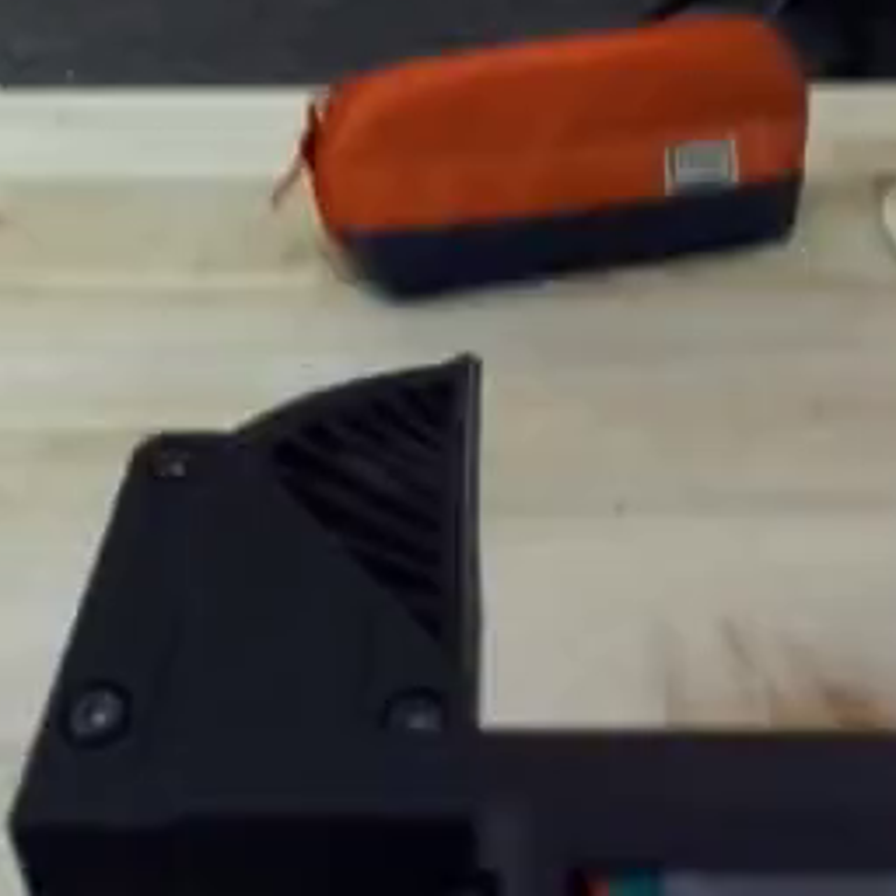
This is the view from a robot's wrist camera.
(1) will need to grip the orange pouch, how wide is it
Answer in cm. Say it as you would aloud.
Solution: ten centimetres
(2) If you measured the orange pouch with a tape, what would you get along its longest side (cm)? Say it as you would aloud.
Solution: twenty-three centimetres
